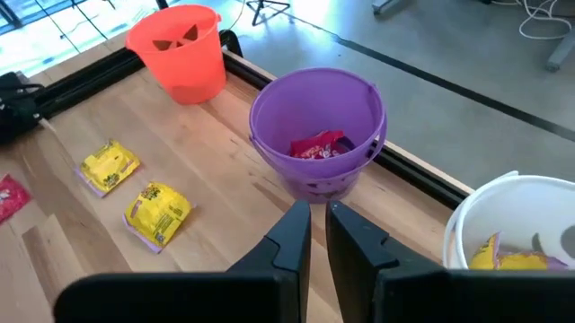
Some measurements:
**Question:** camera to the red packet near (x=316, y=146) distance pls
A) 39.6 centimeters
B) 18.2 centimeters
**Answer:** A)

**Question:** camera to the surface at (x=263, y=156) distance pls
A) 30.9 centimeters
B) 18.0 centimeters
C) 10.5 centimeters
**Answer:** A)

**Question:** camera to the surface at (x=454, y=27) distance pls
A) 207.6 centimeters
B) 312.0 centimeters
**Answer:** A)

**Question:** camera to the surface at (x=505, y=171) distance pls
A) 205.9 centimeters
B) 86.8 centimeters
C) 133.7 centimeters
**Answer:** C)

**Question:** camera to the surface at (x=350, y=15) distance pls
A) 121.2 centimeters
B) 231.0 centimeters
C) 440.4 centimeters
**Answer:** B)

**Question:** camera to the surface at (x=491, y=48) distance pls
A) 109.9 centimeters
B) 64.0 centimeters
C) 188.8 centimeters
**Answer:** C)

